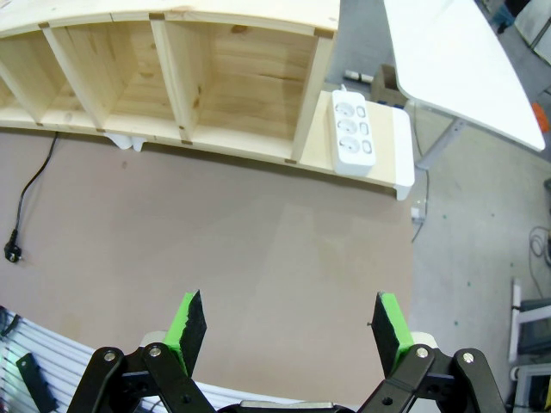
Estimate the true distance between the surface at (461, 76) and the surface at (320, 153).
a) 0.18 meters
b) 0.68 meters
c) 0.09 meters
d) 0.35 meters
b
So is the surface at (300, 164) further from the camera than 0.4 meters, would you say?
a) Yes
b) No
a
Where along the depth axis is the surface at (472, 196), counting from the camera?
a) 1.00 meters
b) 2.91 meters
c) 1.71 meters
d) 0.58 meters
c
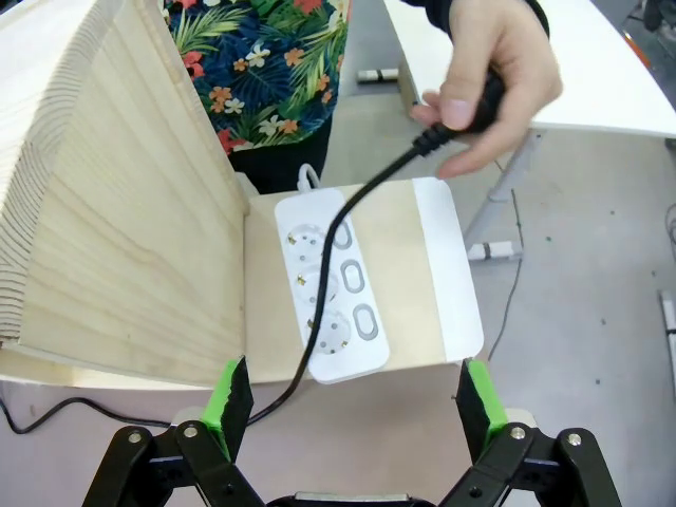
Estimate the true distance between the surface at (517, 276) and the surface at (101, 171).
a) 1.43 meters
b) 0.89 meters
a
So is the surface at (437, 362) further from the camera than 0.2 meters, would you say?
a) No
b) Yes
b
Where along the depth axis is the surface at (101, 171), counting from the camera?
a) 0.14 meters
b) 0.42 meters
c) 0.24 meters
a
